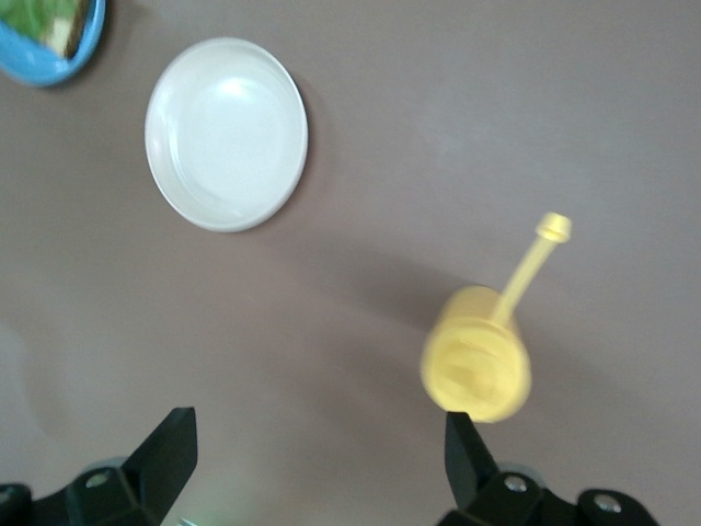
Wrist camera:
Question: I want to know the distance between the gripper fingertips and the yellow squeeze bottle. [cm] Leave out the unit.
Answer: 12.5

